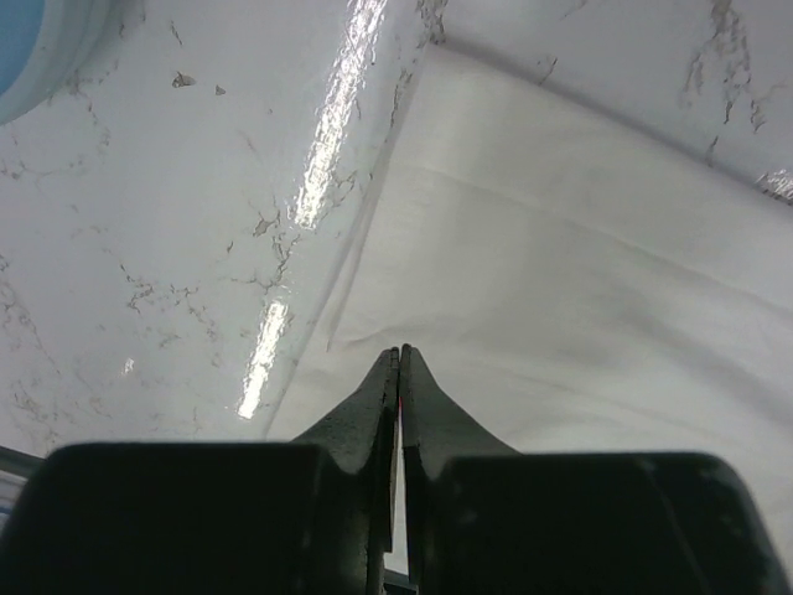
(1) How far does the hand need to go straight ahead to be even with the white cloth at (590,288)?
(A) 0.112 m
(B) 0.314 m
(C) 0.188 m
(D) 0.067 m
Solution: D
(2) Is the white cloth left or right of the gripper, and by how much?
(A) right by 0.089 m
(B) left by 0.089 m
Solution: A
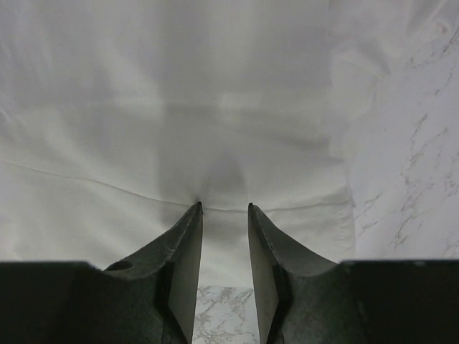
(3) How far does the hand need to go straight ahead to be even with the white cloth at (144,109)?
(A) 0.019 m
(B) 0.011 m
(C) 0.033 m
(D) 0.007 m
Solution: C
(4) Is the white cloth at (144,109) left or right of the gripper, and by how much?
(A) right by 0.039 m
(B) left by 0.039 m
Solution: B
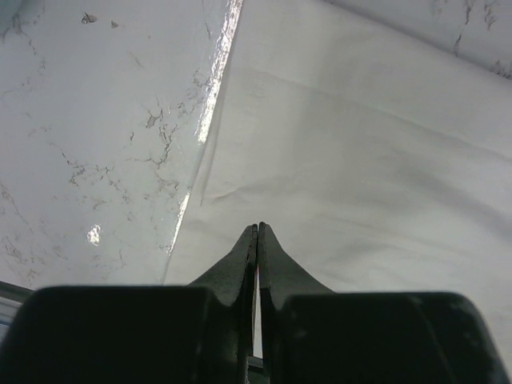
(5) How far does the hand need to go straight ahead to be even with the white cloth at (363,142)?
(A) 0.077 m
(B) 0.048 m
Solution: A
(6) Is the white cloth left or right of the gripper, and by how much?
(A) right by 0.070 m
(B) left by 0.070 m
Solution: A
